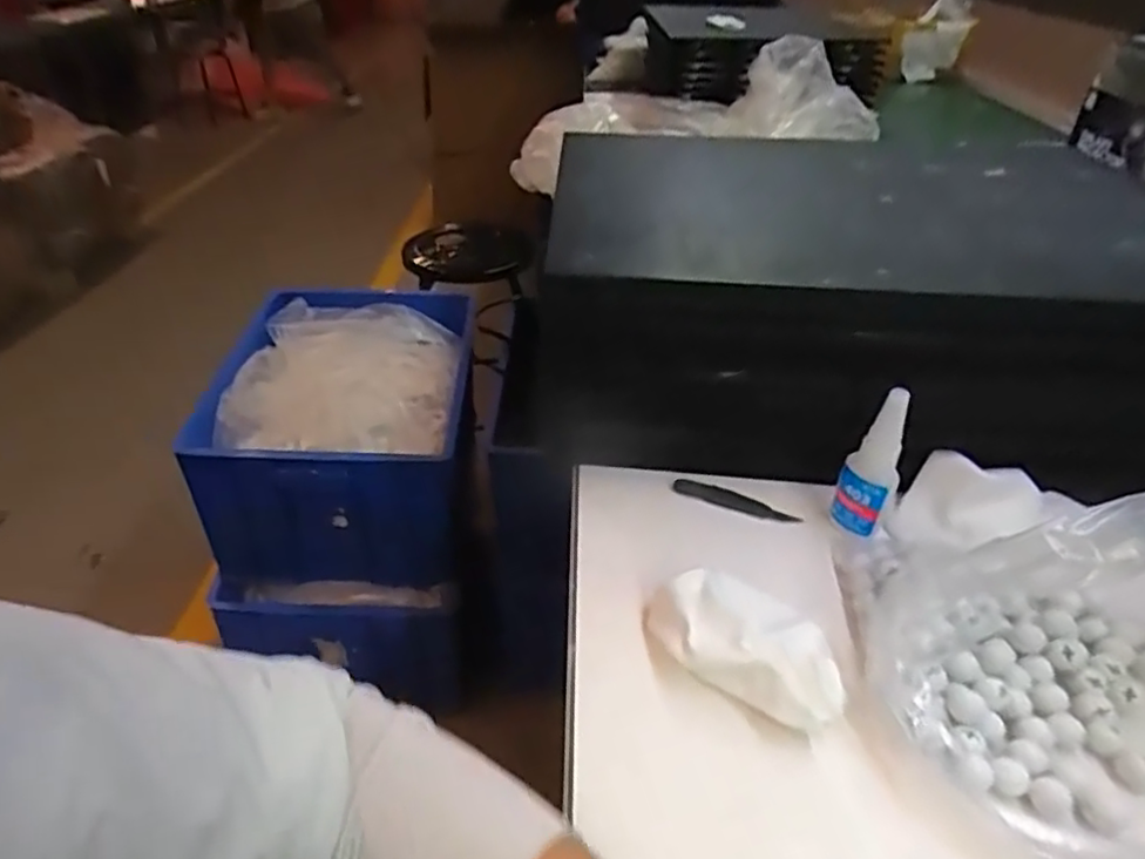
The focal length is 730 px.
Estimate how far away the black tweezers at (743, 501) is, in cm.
51.2
